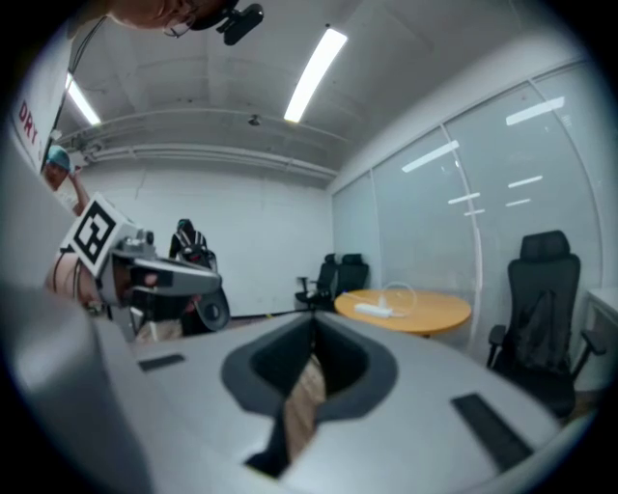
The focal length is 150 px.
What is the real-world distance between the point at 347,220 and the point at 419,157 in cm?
142.9

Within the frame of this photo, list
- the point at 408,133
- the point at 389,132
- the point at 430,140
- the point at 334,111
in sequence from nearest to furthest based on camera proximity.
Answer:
the point at 430,140
the point at 408,133
the point at 389,132
the point at 334,111

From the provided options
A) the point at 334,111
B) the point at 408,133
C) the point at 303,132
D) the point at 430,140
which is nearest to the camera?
the point at 430,140

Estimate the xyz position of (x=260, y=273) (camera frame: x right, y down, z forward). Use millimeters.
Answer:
(-906, 535, 2431)

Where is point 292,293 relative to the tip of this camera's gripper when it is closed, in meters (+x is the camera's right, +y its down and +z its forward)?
(-0.363, 0.894, 2.497)

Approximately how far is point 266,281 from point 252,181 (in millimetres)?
1874

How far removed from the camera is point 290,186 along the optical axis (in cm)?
280.9

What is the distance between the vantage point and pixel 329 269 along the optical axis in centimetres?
251.1

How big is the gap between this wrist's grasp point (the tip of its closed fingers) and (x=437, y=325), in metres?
0.794

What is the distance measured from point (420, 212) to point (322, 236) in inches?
75.02

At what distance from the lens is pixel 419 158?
1.219 meters

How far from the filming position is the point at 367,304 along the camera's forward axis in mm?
938

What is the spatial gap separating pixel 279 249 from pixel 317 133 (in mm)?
2371

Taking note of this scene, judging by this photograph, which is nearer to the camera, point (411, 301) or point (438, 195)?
point (411, 301)

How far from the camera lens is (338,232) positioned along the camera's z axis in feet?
8.702

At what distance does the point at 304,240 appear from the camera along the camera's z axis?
2.793 meters

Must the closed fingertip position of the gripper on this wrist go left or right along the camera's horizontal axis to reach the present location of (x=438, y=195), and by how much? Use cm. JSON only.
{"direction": "right", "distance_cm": 120.4}

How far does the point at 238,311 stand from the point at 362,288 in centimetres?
205.0

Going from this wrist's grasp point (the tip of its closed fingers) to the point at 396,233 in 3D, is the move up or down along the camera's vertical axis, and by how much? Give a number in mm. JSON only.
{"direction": "up", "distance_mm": 170}

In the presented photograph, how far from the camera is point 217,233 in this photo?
2.233 metres

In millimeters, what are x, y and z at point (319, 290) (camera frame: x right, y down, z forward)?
(101, 673, 1975)

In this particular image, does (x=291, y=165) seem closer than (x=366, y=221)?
No

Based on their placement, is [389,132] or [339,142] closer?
[389,132]

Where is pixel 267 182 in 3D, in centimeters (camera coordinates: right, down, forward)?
(-85.7, -117.6, 264.5)

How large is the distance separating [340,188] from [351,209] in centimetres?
53.9

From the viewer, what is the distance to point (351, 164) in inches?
89.59

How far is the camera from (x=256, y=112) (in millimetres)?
1813
